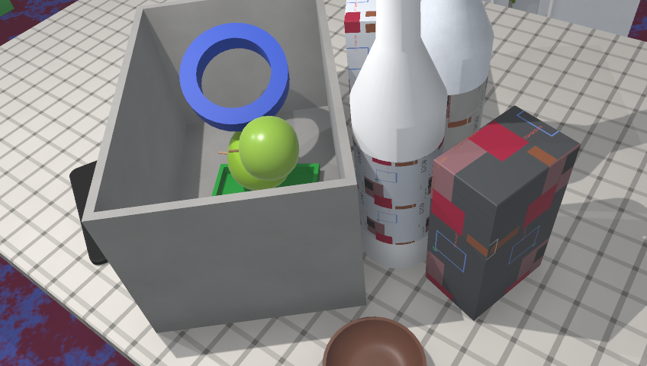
is the box at <495, 207> closer than 6 inches to the camera
=> No
Give me the range from the camera to point <246, 265>. Report lengths in inches.
=> Approximately 18.1 inches
quick q: point <606, 117> farther from cam than point <366, 36>?
=> Yes
Which has the larger distance to the camera, point <301, 204> or point <443, 329>?
=> Point <443, 329>
Distance of point <460, 288> from the lens? Report lengths in inches.
=> Approximately 19.4 inches
Estimate the true distance between the box at <495, 207> and point <301, 204>. Report lengths in inches.
=> Approximately 5.4 inches
